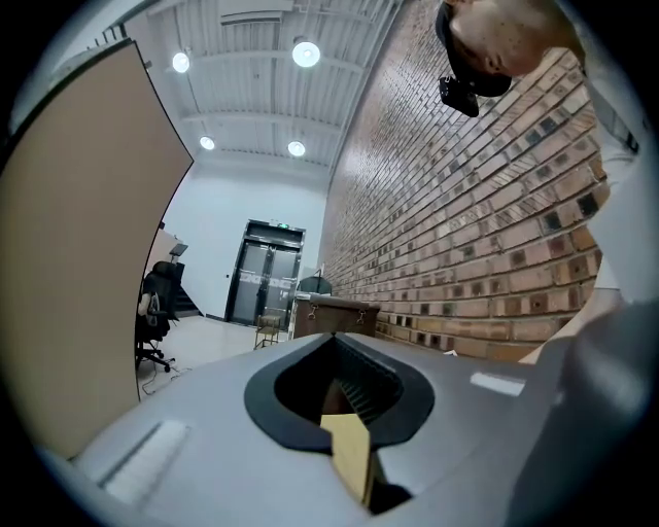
**Question:** Give the depth of point x=202, y=175 relative to the camera.
**Answer:** 4.59 m

**Question:** Need to know the nearer one: point x=306, y=242 or point x=193, y=330.
**Answer:** point x=193, y=330

**Question:** Is point x=310, y=167 located more distant from the camera compared to point x=413, y=283? Write 1 for yes and 0 for no.
**Answer:** 1

**Question:** For this image, is the camera closer to point x=199, y=338 or not, when compared with point x=194, y=195? Write 1 for yes and 0 for no.
**Answer:** 1

